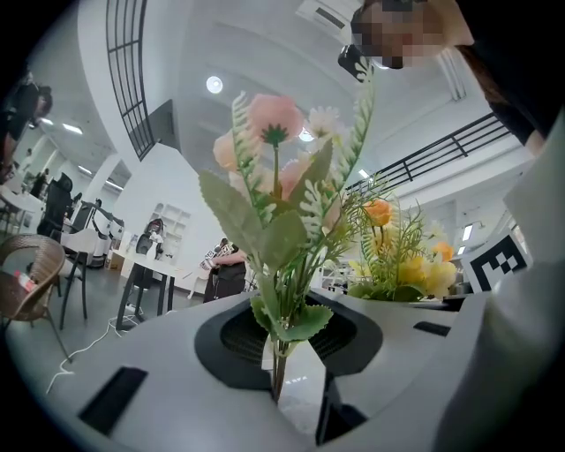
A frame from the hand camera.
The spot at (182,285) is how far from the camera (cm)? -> 255 centimetres
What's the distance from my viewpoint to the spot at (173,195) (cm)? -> 280 centimetres
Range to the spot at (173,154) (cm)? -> 301 centimetres
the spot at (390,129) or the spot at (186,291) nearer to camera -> the spot at (186,291)
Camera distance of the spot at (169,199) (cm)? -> 272 centimetres
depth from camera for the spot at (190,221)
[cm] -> 293 centimetres
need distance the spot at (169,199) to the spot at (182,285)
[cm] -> 212 centimetres
